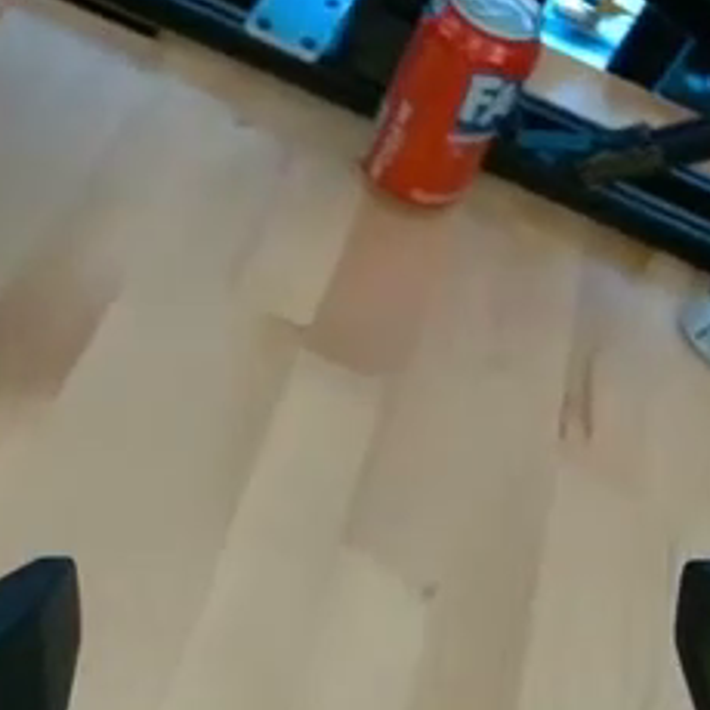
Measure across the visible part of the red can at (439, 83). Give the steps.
Physical size: about 6.4 cm
Edges: (400, 63), (507, 117)
Apparent size = sqrt((507 - 400)^2 + (117 - 63)^2) = 120 px
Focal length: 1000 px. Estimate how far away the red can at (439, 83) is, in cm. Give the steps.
Distance from the camera = focal length * physical size / apparent size = 1000 * 6.4 / 120 = 53.3 cm
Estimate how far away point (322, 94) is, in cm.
62.2
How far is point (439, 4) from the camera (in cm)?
51.1
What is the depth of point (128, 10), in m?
0.61
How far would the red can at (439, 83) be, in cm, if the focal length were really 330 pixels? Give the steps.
Distance from the camera = focal length * physical size / apparent size = 330 * 6.4 / 120 = 17.6 cm
